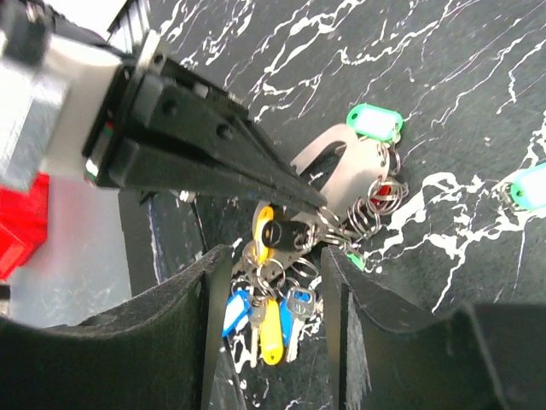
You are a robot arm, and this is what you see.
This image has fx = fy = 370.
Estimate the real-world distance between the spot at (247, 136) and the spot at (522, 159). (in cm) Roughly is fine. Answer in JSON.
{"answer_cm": 16}

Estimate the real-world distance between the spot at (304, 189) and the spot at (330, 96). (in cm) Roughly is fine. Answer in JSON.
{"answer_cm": 12}

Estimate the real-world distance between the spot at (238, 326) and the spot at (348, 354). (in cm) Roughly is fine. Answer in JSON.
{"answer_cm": 24}

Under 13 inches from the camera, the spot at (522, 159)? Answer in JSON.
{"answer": true}

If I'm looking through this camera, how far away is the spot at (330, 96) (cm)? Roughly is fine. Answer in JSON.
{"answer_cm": 30}

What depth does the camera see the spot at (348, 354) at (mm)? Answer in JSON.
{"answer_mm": 81}

